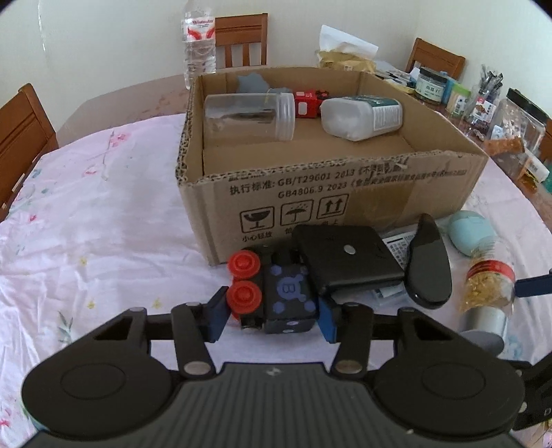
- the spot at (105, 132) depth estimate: 31.3cm.
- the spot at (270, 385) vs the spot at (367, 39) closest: The spot at (270, 385).
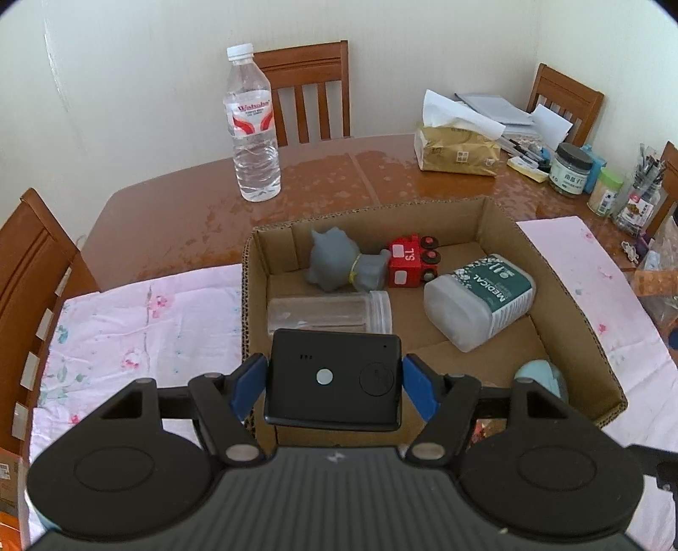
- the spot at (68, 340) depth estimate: 27.7cm.
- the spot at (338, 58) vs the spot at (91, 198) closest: The spot at (338, 58).
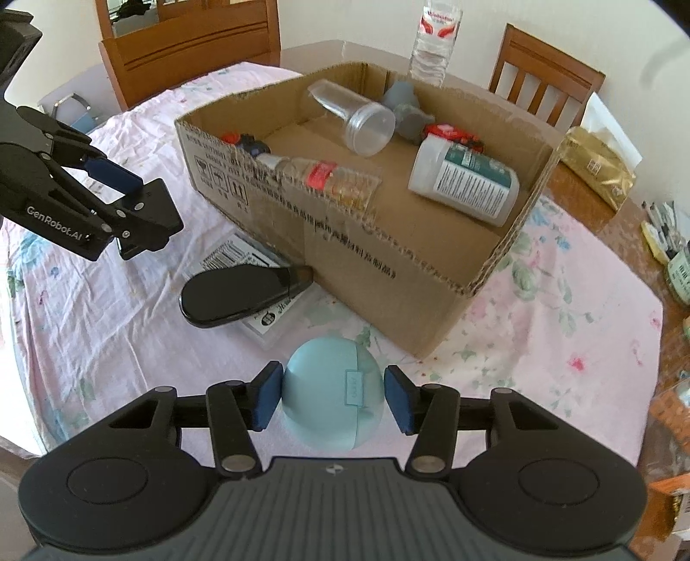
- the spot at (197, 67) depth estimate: 48.7cm.
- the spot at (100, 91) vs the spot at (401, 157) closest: The spot at (401, 157).
